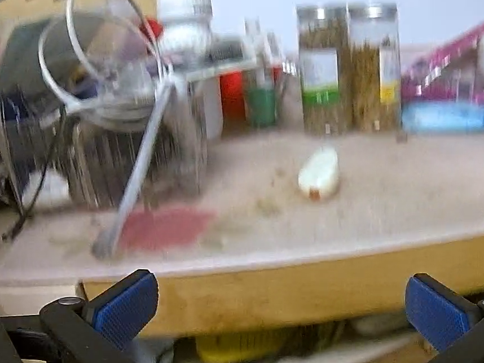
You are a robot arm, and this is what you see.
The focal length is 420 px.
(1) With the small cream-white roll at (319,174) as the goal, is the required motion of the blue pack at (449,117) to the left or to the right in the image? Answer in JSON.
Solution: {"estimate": "left"}
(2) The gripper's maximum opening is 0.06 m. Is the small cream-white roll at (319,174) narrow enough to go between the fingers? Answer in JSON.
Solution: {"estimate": true}
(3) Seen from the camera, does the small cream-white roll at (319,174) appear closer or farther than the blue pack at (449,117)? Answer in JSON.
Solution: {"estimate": "closer"}
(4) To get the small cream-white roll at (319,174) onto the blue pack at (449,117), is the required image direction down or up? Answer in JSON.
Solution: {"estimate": "up"}
